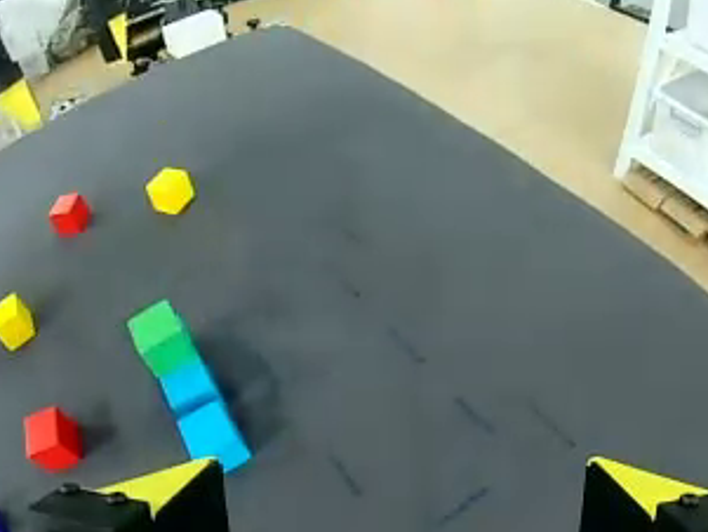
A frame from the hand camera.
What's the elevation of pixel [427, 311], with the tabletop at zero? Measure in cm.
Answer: 0.0 cm
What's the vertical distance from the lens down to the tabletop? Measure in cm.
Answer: 27.8 cm
